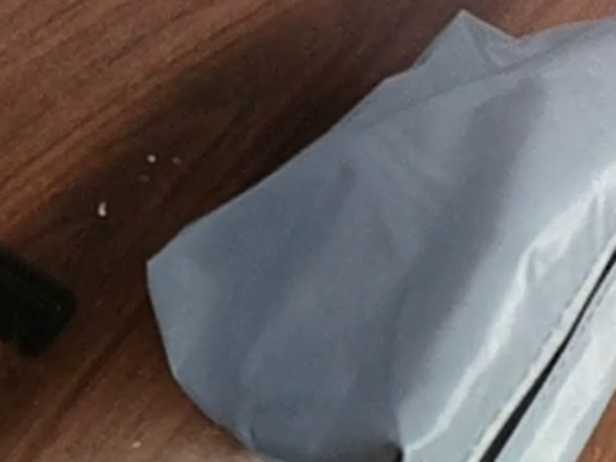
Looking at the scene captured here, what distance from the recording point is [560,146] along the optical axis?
12.2 cm

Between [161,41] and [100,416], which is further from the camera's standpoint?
[161,41]

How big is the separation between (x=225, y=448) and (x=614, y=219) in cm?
12.6

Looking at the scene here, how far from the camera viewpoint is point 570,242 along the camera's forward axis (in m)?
0.116

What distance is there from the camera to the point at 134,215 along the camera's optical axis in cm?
19.5

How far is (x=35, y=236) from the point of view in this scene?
0.181 m

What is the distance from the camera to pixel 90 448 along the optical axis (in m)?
0.174

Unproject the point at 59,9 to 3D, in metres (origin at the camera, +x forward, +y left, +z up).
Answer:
(0.199, 0.078, 0.071)

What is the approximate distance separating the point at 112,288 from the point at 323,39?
4.56 inches

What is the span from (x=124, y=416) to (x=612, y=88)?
0.149 meters

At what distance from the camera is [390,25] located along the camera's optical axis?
0.833ft

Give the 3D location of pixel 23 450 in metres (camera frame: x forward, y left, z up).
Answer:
(0.166, 0.077, -0.057)

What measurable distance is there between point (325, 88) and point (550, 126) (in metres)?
0.121

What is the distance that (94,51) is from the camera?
0.201 metres

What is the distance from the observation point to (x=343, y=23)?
24.4 centimetres

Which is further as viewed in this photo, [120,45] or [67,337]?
[120,45]

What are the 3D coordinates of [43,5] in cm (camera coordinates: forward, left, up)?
(19.7, 8.3, 7.2)

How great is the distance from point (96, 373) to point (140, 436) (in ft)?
0.071

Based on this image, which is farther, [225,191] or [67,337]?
[225,191]

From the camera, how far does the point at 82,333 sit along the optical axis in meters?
0.181

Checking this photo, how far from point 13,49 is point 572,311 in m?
0.170
